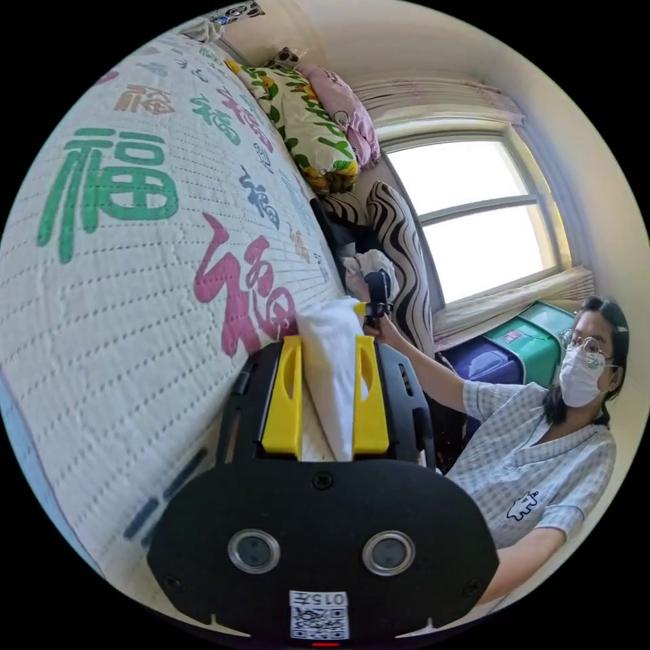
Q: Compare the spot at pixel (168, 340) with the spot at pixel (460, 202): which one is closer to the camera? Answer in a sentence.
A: The spot at pixel (168, 340) is nearer the lens.
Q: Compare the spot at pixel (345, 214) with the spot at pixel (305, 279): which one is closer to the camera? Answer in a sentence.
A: The spot at pixel (305, 279) is nearer the lens.
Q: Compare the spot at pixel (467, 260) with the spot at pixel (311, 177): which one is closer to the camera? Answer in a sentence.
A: The spot at pixel (311, 177) is nearer the lens.
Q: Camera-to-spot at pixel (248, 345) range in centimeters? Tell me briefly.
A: Roughly 10.6 cm.
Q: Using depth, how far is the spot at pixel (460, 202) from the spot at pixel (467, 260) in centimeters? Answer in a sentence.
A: They're about 47.6 cm apart.
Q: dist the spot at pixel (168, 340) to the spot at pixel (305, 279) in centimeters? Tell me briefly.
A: 19.5 cm or so.
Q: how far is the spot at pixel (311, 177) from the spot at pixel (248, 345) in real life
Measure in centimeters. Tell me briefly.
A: Roughly 85.3 cm in a straight line.
